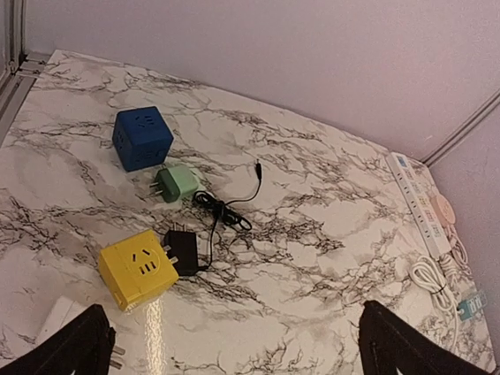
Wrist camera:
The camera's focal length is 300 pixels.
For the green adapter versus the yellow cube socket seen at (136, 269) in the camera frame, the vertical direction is up.
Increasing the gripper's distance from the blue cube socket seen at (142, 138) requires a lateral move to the right.
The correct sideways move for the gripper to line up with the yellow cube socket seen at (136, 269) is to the left.
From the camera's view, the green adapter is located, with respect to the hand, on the left.
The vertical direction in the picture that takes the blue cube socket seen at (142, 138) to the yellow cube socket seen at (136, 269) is down.
